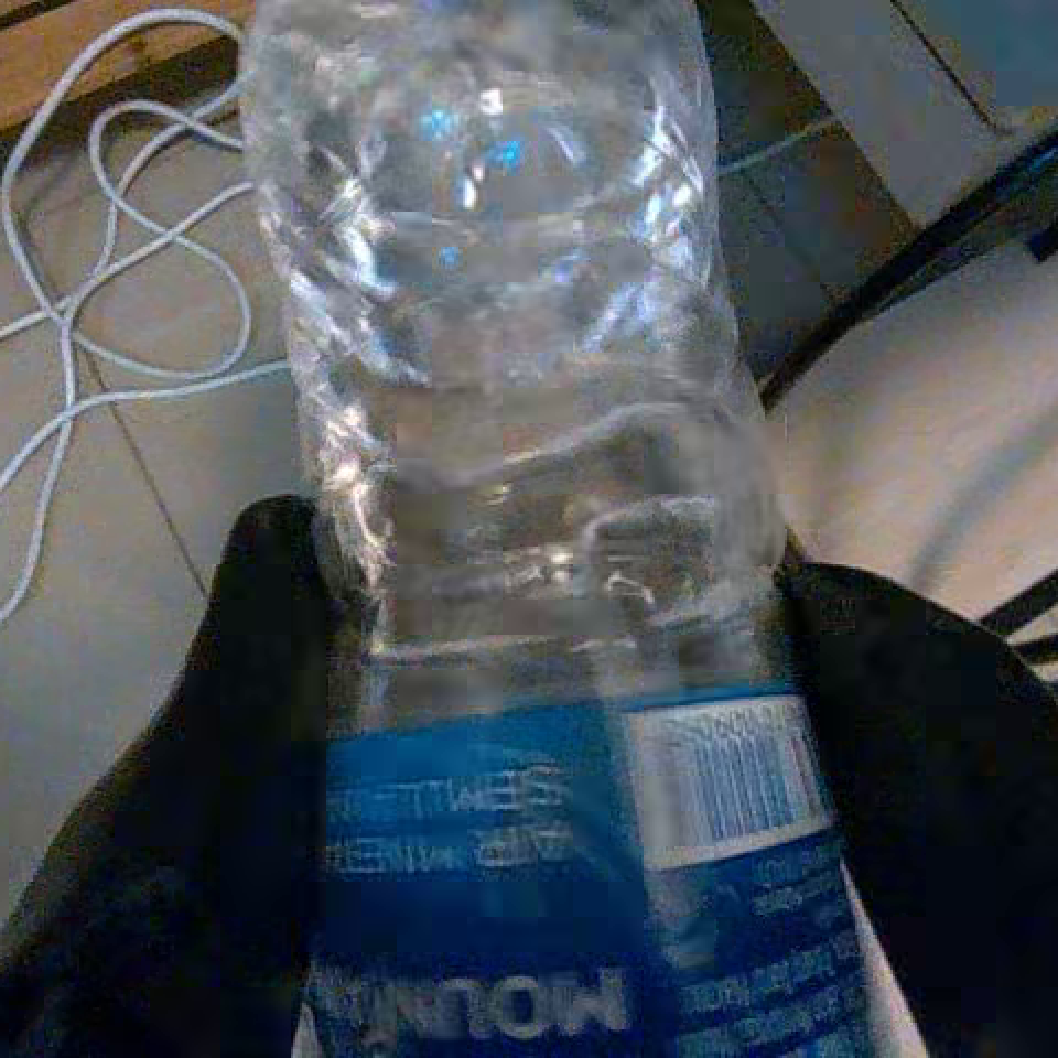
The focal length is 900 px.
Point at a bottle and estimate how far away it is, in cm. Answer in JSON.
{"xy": [583, 849], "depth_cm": 6.3}
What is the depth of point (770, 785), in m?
0.070
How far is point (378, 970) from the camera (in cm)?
6.5
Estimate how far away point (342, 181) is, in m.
0.083
